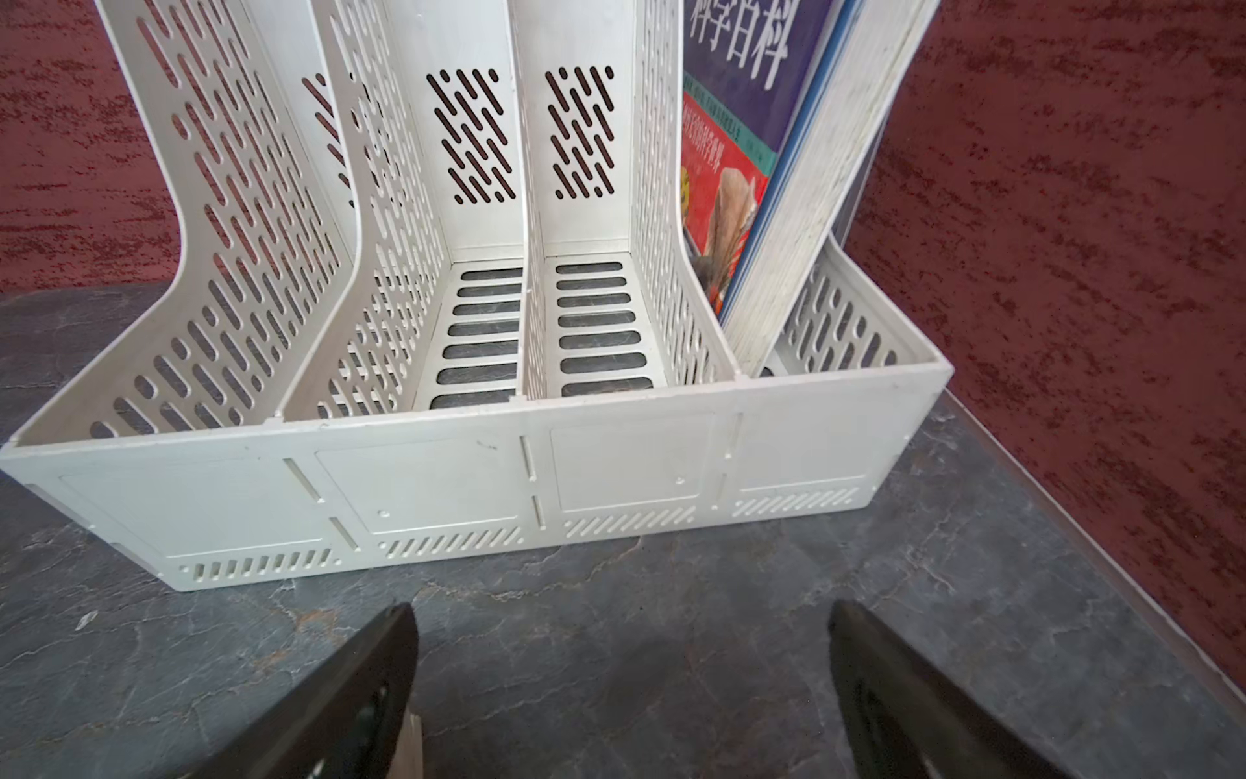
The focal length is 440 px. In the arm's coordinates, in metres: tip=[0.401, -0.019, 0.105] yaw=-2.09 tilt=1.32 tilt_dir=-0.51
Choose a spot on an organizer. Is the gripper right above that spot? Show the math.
Organizer: at (426, 366)
Where the gripper would land: (623, 746)
Error right in the image ≈ -0.128 m
Error up in the image ≈ 0.186 m
Image right, in the arm's axes = (cos(yaw), sin(yaw)) = (cos(-2.09), sin(-2.09)) = (-0.496, -0.868)
Image up, in the arm's axes = (-sin(yaw), cos(yaw)) = (0.868, -0.496)
Move = error right * image right + error up * image up = -0.128 * (-0.496, -0.868) + 0.186 * (0.868, -0.496) = (0.225, 0.019) m
New position = tip + move = (0.401, -0.019) + (0.225, 0.019) = (0.626, 0.000) m
Length of the move = sqrt(0.225^2 + 0.019^2) = 0.226 m
Lined up (within 0.02 m)? 0.226 >= 0.02, so no
